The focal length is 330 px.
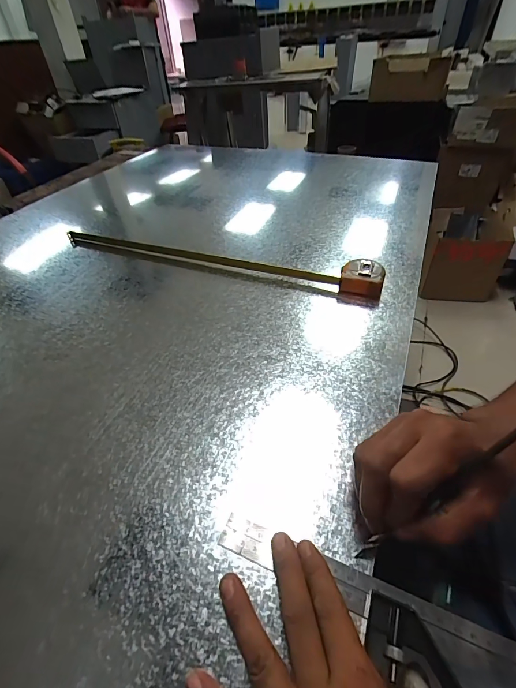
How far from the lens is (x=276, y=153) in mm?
925

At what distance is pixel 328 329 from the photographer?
0.427 meters

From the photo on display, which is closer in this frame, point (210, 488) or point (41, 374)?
point (210, 488)

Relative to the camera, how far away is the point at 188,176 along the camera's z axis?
233.3cm

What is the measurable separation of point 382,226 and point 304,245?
158mm

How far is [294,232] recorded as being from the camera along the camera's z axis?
1.984 feet

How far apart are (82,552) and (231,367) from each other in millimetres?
213

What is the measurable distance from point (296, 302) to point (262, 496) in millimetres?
266

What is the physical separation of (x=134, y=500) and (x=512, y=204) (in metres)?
2.042

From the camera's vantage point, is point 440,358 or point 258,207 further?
point 258,207

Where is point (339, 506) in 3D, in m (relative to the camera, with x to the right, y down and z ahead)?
(0.067, 0.135, 0.277)

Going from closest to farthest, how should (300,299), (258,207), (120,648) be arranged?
(120,648) < (300,299) < (258,207)

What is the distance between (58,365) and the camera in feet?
1.309

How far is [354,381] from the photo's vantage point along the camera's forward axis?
36.8cm

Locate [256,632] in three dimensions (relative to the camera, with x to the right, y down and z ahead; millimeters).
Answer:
(-1, 179, 208)

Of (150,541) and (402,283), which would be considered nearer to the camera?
(150,541)

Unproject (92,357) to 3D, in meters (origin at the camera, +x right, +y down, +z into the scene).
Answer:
(-0.202, 0.017, 0.408)

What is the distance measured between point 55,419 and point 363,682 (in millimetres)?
330

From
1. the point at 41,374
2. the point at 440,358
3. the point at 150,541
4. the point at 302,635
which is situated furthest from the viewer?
the point at 440,358

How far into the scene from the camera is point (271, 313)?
1.479 ft

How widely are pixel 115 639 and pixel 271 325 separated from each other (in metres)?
0.328

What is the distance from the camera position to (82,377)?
1.261 ft

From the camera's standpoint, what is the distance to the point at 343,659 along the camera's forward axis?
184 millimetres
